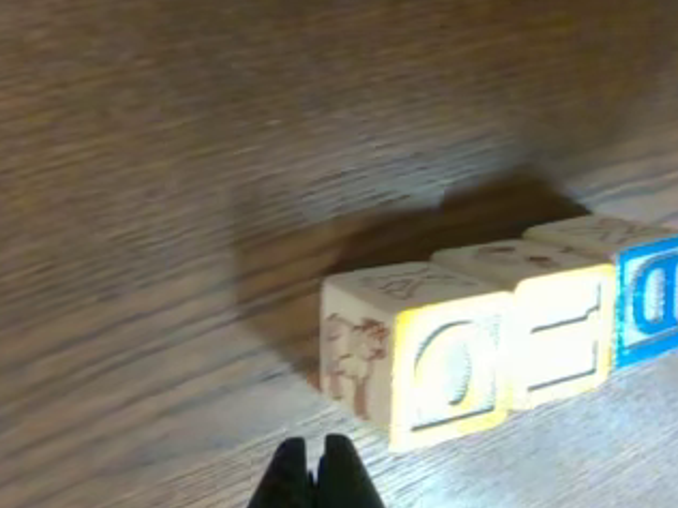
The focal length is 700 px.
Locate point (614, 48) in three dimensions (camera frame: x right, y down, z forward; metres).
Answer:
(0.077, -0.057, 0.193)

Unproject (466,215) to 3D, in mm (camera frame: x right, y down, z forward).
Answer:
(32, -10, 178)

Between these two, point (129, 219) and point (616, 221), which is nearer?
point (129, 219)

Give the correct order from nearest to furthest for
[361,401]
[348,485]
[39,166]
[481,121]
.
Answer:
[348,485] → [39,166] → [361,401] → [481,121]

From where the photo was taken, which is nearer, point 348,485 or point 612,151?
point 348,485

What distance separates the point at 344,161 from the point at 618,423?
0.437ft

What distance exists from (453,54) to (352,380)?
8.1 centimetres

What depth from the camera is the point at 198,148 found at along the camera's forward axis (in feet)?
0.462

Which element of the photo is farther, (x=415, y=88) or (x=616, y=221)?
(x=616, y=221)

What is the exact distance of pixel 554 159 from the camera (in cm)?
18.9

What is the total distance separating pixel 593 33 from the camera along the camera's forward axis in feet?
0.615

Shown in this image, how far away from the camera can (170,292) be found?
144mm

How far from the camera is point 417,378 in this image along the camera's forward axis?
0.141m

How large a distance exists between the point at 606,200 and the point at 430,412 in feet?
0.311

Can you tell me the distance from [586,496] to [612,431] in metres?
0.022

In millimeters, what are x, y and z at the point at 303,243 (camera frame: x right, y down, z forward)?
(-8, -3, 157)

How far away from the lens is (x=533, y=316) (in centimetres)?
15.2

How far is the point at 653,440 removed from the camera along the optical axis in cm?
23.5

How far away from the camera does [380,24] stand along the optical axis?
155 millimetres

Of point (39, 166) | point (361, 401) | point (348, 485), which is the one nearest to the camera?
point (348, 485)

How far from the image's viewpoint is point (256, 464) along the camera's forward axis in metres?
0.162
